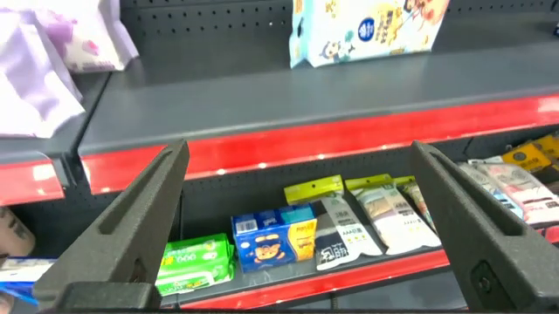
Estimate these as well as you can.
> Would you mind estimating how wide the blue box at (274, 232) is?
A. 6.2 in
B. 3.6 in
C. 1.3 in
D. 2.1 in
A. 6.2 in
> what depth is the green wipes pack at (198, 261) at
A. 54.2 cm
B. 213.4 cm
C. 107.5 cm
A. 54.2 cm
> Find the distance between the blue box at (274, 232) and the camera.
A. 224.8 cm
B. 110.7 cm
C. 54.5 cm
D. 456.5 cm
C. 54.5 cm
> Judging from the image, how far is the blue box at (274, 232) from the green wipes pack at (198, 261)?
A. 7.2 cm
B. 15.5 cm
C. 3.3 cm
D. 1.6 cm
B. 15.5 cm
